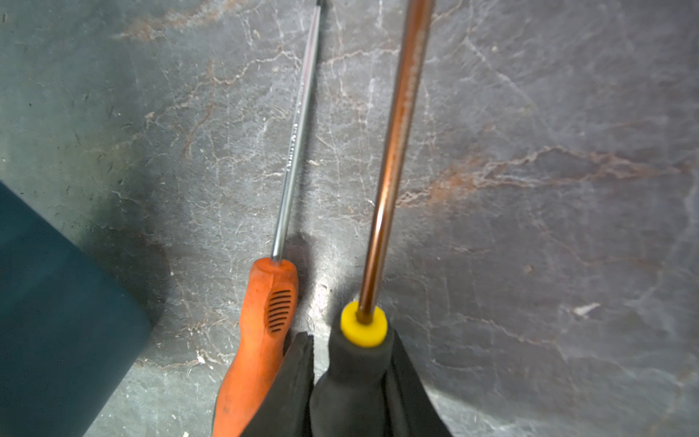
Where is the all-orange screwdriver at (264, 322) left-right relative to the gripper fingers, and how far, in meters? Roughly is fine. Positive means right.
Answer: -0.03
